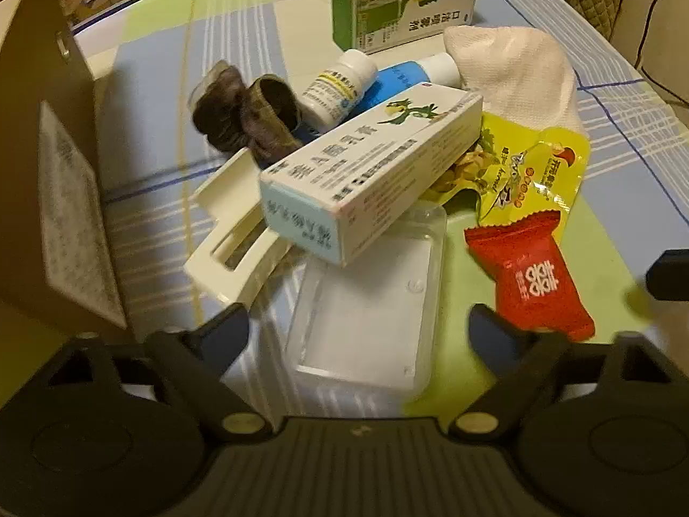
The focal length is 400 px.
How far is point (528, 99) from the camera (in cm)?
21.4
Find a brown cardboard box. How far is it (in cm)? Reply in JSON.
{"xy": [27, 264], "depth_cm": 9.2}
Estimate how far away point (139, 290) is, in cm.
17.9
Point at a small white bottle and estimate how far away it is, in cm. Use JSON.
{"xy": [336, 90], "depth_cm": 20.6}
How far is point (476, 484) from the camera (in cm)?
4.6
